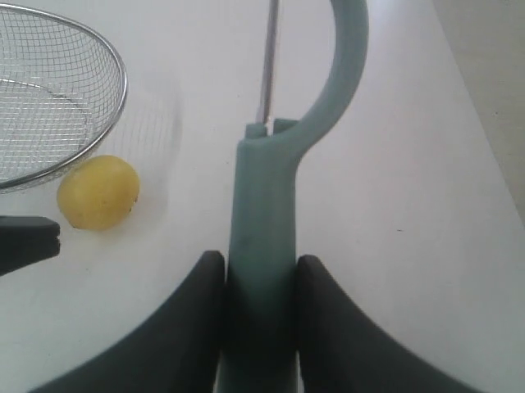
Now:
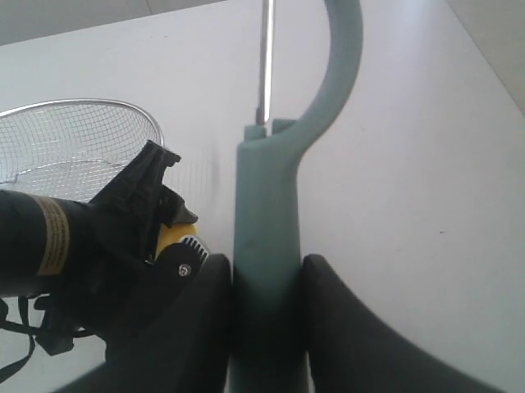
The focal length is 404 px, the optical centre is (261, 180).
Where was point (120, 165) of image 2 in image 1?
[64, 97]
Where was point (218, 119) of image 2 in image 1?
[186, 68]
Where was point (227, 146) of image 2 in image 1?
[194, 100]
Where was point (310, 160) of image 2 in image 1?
hidden
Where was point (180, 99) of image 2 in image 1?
[143, 35]
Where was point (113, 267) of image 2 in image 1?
moved
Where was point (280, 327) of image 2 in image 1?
moved
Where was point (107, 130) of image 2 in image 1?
[53, 52]
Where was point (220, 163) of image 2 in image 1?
[183, 118]
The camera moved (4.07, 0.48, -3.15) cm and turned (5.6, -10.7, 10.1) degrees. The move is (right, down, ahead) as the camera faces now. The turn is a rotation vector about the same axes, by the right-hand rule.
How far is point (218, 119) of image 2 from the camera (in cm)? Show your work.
In image 1: (186, 68)
Lens distortion: small
With the camera's turn undone = (186, 68) rotated by (-5.6, 10.7, -10.1) degrees = (248, 119)
Shift in x = 248 - 218 = 30 px
Pixels from centre = 248 - 261 = -13 px
Depth = (focal length * move right - pixels from centre * move ahead) / shift = (404 * 4.07 - (-13) * (-3.15)) / 30 = (1644.28 - 40.95) / 30 = 1603.33 / 30 = 53.4 cm
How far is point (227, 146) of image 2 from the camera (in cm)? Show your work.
In image 1: (194, 100)
Lens distortion: small
With the camera's turn undone = (194, 100) rotated by (-5.6, 10.7, -10.1) degrees = (261, 147)
Shift in x = 261 - 227 = 34 px
Pixels from centre = 261 - 261 = 0 px
Depth = (focal length * move right - pixels from centre * move ahead) / shift = (404 * 4.07 - 0 * (-3.15)) / 34 = (1644.28 - 0) / 34 = 1644.28 / 34 = 48.4 cm
